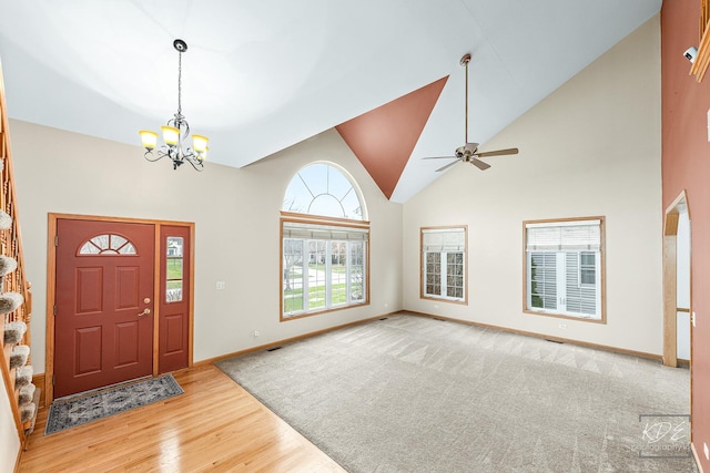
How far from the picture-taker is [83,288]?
10.6ft

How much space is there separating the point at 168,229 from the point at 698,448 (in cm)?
541

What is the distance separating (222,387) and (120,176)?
2709mm

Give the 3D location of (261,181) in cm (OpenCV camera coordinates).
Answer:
(-146, -87, 463)

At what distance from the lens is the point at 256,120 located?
3379mm

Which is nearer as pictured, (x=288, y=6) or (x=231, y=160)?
(x=288, y=6)

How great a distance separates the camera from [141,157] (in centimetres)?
357

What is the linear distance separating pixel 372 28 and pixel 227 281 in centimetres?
358

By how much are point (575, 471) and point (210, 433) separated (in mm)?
2884

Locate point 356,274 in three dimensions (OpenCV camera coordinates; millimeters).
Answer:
(36, 807, 6344)

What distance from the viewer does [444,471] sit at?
214 centimetres

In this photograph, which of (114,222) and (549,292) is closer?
(114,222)

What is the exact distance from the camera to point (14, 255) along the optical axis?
228cm

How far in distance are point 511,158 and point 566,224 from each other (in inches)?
59.0

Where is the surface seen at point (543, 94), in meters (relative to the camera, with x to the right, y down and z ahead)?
(3.20, -2.41, 5.04)

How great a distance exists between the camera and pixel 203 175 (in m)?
4.05

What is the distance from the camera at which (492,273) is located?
5797mm

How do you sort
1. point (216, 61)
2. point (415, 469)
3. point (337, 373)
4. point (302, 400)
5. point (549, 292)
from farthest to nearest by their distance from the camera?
1. point (549, 292)
2. point (337, 373)
3. point (302, 400)
4. point (216, 61)
5. point (415, 469)

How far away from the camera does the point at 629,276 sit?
447cm

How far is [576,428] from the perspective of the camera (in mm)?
2648

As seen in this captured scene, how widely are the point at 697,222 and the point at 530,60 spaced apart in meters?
3.05

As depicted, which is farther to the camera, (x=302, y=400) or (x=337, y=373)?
(x=337, y=373)

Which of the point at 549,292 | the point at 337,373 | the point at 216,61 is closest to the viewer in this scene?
the point at 216,61
